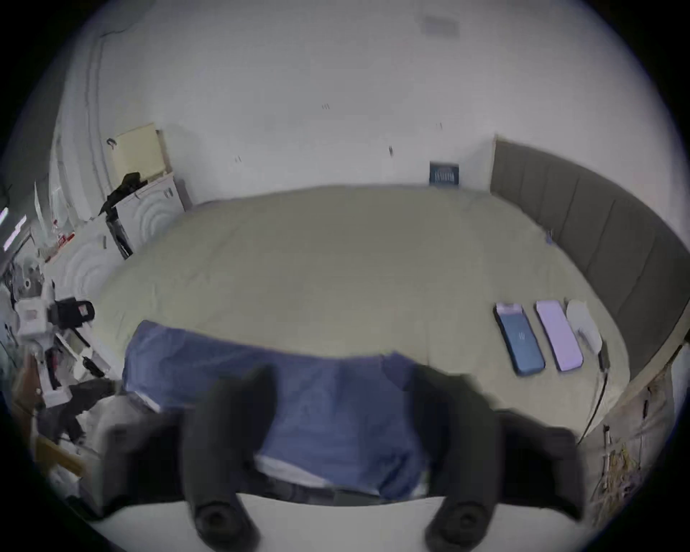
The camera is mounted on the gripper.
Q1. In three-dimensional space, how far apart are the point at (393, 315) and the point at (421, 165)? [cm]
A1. 100.3 cm.

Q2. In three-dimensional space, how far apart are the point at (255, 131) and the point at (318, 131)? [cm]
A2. 40.8 cm.

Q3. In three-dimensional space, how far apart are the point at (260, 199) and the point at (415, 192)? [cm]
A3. 83.7 cm.

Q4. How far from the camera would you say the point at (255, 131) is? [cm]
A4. 96.8 cm.

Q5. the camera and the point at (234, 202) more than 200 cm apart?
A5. No.

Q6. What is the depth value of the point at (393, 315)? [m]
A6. 0.356 m.

